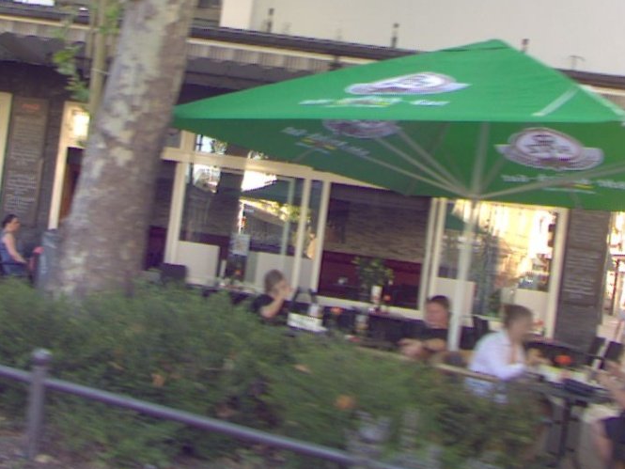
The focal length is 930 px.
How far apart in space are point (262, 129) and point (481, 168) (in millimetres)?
1937

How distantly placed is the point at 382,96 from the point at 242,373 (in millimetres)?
2233

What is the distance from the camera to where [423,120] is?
593 cm

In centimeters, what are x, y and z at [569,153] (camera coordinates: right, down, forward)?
(232, -72, 878)

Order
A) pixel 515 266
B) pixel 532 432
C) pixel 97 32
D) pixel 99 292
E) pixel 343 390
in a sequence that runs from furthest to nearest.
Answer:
pixel 515 266 → pixel 97 32 → pixel 99 292 → pixel 532 432 → pixel 343 390

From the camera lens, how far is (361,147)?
30.1ft

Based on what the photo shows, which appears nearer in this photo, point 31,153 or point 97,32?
point 97,32

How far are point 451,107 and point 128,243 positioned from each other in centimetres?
261

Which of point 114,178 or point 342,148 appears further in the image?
point 342,148

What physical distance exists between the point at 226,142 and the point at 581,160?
3.27m

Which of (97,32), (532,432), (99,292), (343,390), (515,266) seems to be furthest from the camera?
(515,266)

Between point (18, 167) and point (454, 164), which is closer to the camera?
point (454, 164)

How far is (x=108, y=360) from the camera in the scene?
5.63 meters

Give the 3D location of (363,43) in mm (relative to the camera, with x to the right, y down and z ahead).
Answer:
(673, -2569, 13131)

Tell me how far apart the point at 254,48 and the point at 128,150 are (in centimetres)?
409

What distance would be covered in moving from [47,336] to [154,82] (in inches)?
86.6

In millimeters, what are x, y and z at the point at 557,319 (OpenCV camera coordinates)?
(3521, 1184, 13973)

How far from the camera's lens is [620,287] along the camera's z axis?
178ft

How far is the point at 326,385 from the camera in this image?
17.2 ft

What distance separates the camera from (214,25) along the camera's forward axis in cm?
1282

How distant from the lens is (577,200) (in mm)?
9425

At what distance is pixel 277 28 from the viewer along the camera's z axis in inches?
515

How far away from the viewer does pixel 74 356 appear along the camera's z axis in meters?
5.66
